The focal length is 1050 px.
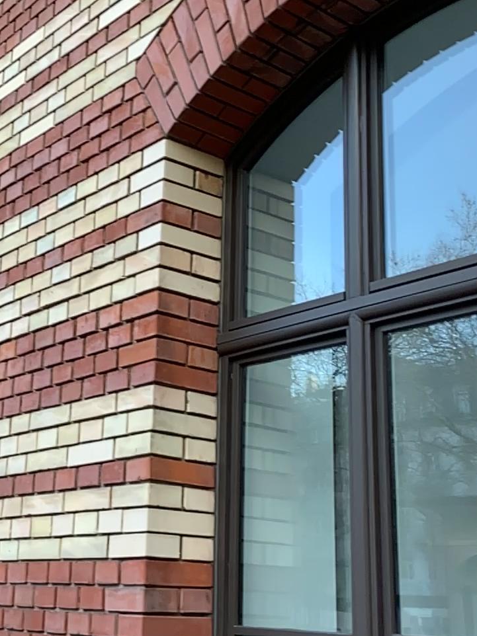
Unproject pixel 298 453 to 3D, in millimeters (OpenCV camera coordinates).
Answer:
(184, 417, 3294)

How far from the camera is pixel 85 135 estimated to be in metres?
3.67

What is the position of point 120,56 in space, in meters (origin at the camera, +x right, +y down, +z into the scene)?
(-0.41, -0.90, 3.58)

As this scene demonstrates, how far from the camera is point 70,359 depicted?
3433mm

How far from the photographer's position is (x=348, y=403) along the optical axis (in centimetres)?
275

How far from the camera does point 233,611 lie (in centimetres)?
312

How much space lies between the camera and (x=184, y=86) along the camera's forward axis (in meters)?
3.19

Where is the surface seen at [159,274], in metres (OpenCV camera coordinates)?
(-0.24, -0.13, 3.21)

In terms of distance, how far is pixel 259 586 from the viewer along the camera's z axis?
3.24 meters

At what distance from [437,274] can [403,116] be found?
1191 millimetres

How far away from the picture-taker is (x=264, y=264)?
352 cm

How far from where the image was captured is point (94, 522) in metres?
3.14

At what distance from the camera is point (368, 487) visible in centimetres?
266
